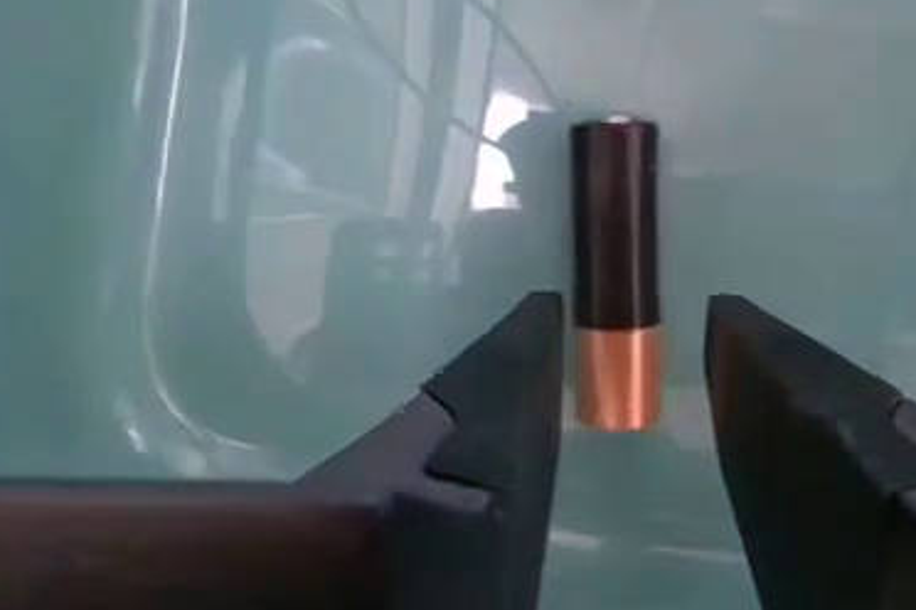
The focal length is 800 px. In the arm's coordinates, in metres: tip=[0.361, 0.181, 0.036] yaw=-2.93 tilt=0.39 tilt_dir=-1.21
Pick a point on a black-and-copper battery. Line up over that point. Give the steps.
Black-and-copper battery: at (614, 247)
Where the gripper would land: (640, 325)
Offset right in the image ~ -0.004 m
Offset up in the image ~ 0.011 m
Image right, in the arm's axes = (cos(yaw), sin(yaw)) = (cos(-2.93), sin(-2.93)) = (-0.978, -0.210)
Image up, in the arm's axes = (-sin(yaw), cos(yaw)) = (0.210, -0.978)
Move = offset right * image right + offset up * image up = -0.004 * (-0.978, -0.210) + 0.011 * (0.210, -0.978) = (0.006, -0.010) m
Goal = tip + move = (0.361, 0.181) + (0.006, -0.010) = (0.367, 0.171) m
Length of the move = sqrt(0.006**2 + (-0.010)**2) = 0.012 m
Lined up before the move (within 0.02 m)? 0.012 < 0.02, so yes
